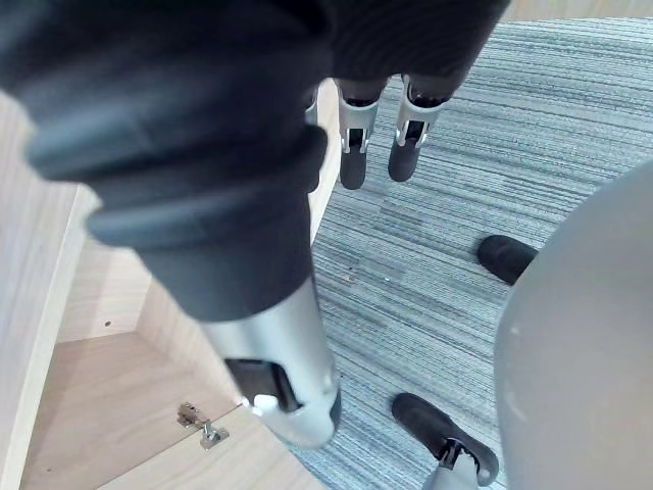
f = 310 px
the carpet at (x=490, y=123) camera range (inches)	22
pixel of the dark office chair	Not found
